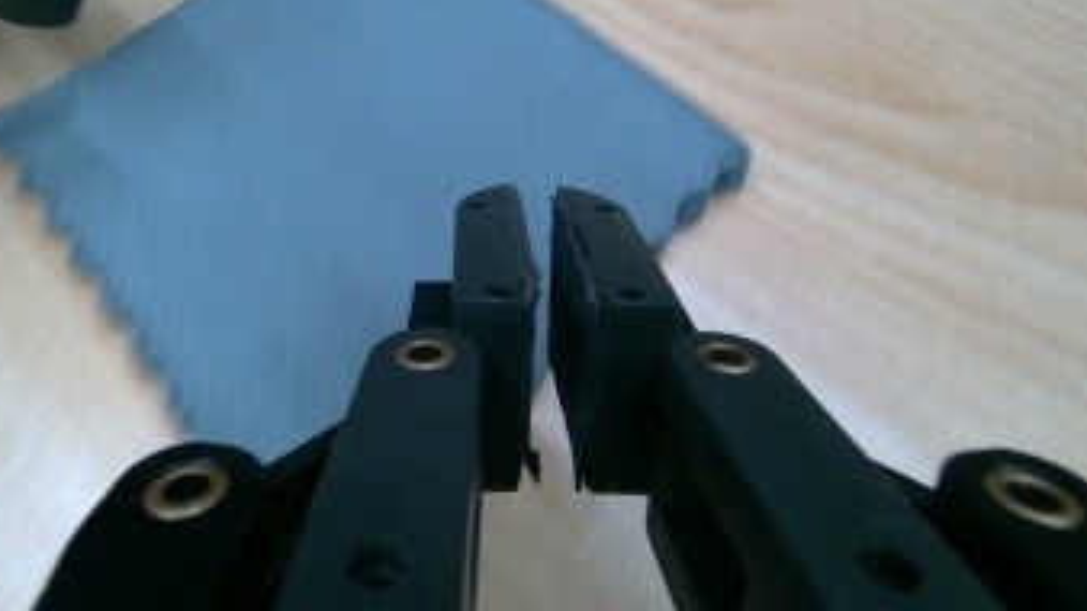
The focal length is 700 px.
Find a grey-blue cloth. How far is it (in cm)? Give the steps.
Position in the image: (255, 155)
Edge pixels: (113, 309), (580, 25)
Apparent span = sqrt((580 - 113)**2 + (309 - 25)**2) = 547 px
Physical span ~ 12.3 cm
Distance = focal length * physical span / apparent span = 700 * 12.3 / 547 = 15.7 cm
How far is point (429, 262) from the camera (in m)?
0.133
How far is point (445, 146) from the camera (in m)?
0.155
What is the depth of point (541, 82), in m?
0.164
